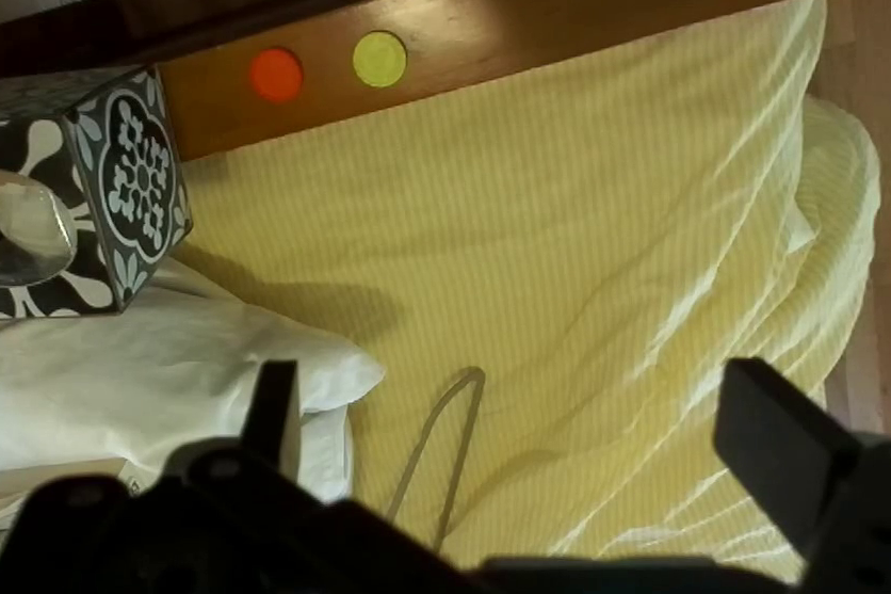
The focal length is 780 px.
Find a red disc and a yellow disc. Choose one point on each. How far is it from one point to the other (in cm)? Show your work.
Red disc: pixel (274, 70), depth: about 51.9 cm
Yellow disc: pixel (378, 51), depth: about 50.4 cm
Offset in the image plane: about 7.0 cm
Depth offset = 51.9 - 50.4 = 1.5 cm
Total distance = sqrt(offset in the image plane^2 + depth offset^2) = sqrt(7.0^2 + 1.5^2) = 7.2 cm
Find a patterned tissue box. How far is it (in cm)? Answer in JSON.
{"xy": [28, 169], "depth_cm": 41.5}
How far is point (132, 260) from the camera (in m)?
0.450
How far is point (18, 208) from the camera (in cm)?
46.7
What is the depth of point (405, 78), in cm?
51.1
